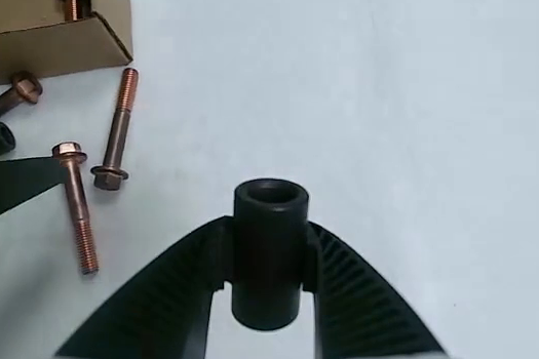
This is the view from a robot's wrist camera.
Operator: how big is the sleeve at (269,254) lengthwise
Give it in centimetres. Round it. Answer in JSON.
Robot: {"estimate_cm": 4}
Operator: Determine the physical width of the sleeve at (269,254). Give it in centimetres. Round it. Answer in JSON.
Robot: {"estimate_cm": 2}
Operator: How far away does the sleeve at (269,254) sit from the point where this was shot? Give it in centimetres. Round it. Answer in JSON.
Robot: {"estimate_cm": 13}
